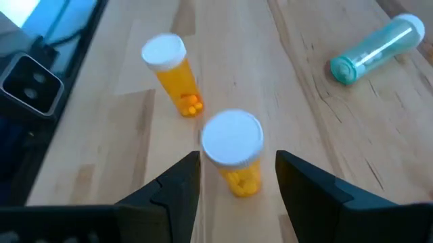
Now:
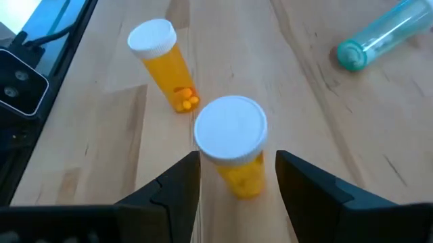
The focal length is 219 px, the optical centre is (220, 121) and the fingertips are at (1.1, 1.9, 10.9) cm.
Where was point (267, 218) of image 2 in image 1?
[262, 215]
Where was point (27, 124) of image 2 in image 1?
[42, 123]
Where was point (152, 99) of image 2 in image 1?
[159, 103]
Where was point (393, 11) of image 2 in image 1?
[383, 30]
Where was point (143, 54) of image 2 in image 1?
[156, 67]
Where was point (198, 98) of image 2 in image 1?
[202, 104]
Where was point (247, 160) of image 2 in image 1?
[245, 165]
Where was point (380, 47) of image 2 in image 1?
[370, 63]
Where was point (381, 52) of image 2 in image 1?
[370, 67]
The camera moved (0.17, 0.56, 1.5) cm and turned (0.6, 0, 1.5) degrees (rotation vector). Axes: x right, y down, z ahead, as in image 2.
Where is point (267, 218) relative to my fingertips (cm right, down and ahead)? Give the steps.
Same point in image 1: (262, 215)
Lens distortion: small
Corrected for the turn = (262, 215) rotated by (-0.6, 0, -1.5) degrees = (265, 217)
Disparity in x = 265 - 267 = -2 px, too small to triangulate
Depth by eye ≈ 11.2 cm
Right of the camera = (x - centre x) * depth / focal length = (267 - 220) * 11.2 / 219 = 2.4 cm
Down from the camera = (y - centre y) * depth / focal length = (218 - 121) * 11.2 / 219 = 5.0 cm
Offset = (right, down, depth) - fingertips = (2.4, 5.0, 11.2) - (1.1, 1.9, 10.9) = (1.3, 3.1, 0.3) cm
Between the fingers? no
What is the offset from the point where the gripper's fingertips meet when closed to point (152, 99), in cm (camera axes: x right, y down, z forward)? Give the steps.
Same point in image 1: (159, 103)
Lens distortion: small
Corrected for the turn = (159, 103) rotated by (-0.6, 0, -1.5) degrees = (159, 107)
Disparity in y = 107 - 99 = 8 px, too small to triangulate
Depth by eye ≈ 17.4 cm
Right of the camera = (x - centre x) * depth / focal length = (152 - 220) * 17.4 / 219 = -5.4 cm
Down from the camera = (y - centre y) * depth / focal length = (99 - 121) * 17.4 / 219 = -1.7 cm
Offset = (right, down, depth) - fingertips = (-5.4, -1.7, 17.4) - (1.1, 1.9, 10.9) = (-6.5, -3.6, 6.5) cm
Between the fingers? no
